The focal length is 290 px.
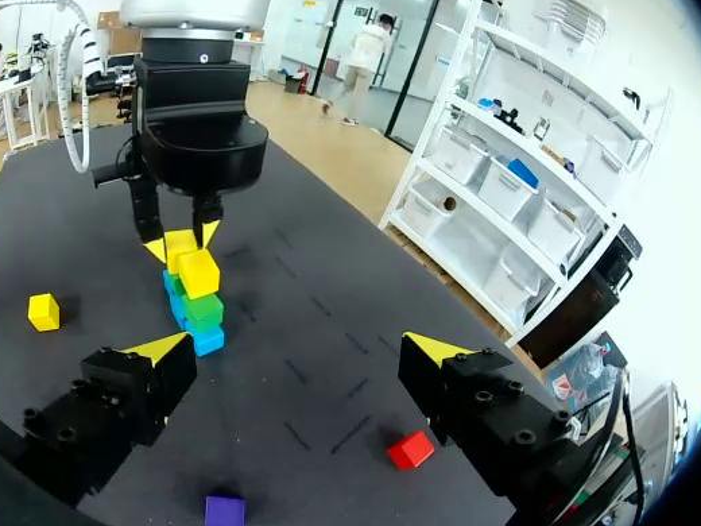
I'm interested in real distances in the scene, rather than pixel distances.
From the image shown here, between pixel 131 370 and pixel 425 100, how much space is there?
3.510 m

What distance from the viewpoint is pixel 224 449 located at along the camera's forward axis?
0.652ft

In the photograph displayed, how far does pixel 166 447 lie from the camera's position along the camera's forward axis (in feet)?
0.573

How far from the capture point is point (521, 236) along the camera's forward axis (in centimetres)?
125.6

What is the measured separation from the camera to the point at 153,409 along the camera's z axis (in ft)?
0.193

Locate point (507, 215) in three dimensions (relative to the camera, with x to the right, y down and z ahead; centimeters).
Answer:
(81.3, -22.2, 128.9)

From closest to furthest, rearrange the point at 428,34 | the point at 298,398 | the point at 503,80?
the point at 298,398, the point at 503,80, the point at 428,34

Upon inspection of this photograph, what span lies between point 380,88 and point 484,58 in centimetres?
206.8

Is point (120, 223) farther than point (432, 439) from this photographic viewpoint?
Yes

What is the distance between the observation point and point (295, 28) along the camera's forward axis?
10.620 ft

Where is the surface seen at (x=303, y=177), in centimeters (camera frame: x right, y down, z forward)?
(-9.4, -17.7, 56.5)

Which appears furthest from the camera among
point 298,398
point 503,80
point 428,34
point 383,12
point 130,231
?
point 383,12

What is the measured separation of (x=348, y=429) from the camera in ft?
0.849

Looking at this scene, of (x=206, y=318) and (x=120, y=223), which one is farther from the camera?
(x=120, y=223)

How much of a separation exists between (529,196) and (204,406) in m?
1.456

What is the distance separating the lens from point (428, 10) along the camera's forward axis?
213.3 cm

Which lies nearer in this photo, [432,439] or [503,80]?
[432,439]

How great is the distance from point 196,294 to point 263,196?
28.7cm

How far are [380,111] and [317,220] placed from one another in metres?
3.339

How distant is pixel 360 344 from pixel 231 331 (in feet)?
0.501

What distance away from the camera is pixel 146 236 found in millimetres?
193

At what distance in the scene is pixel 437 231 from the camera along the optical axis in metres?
1.759

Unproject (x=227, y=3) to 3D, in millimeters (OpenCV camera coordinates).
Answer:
(-58, -134, 90)
